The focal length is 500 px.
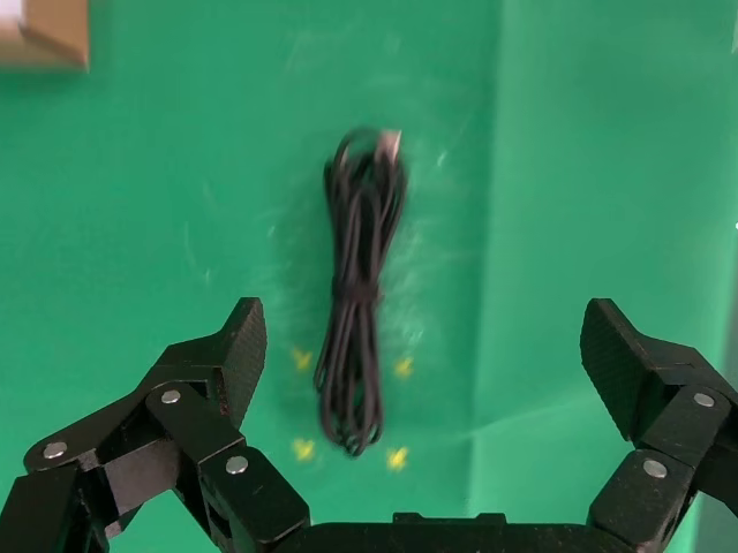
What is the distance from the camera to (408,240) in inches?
12.52

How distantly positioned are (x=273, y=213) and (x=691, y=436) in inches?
10.73

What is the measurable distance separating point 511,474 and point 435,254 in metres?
0.152

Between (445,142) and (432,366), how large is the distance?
143 millimetres

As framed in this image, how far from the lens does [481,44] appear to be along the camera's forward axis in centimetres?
30.6

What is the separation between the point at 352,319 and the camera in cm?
30.7

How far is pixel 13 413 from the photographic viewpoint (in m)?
0.345

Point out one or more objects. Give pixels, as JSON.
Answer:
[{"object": "data cable", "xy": [363, 288]}]

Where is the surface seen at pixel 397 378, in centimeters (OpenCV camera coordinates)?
(1.9, 6.6, 32.4)

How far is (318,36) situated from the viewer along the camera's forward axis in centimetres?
31.4

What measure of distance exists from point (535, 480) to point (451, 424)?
66 millimetres

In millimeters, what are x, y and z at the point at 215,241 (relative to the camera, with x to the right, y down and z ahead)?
(-98, -23, 328)

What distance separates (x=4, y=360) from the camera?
344 mm

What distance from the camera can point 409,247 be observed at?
0.318 m

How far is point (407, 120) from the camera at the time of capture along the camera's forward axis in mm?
313
